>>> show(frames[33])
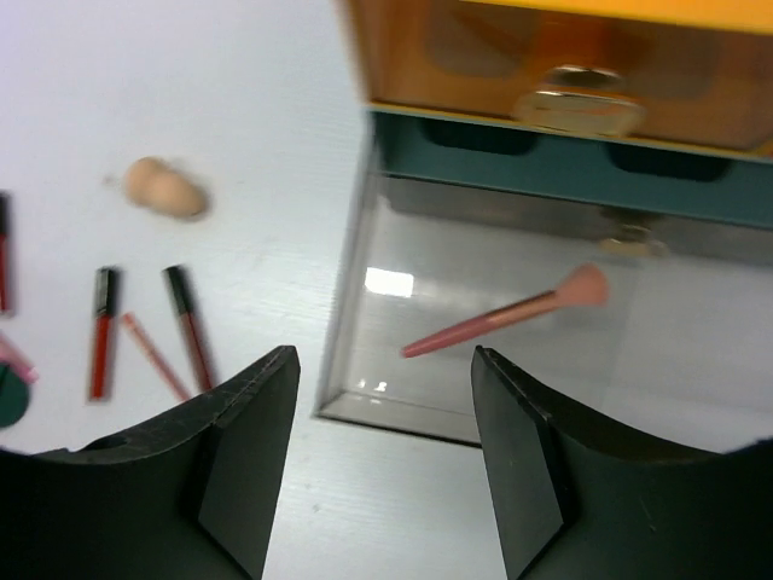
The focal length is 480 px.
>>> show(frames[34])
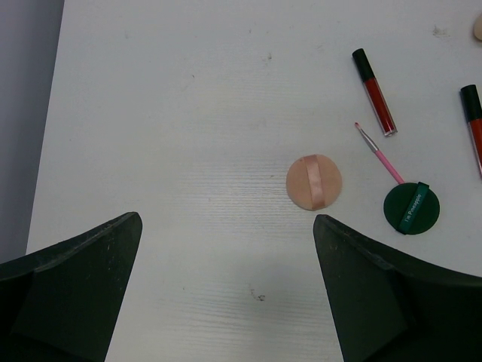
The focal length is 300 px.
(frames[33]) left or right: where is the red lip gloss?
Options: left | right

left

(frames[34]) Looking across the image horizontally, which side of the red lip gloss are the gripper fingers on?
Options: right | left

left

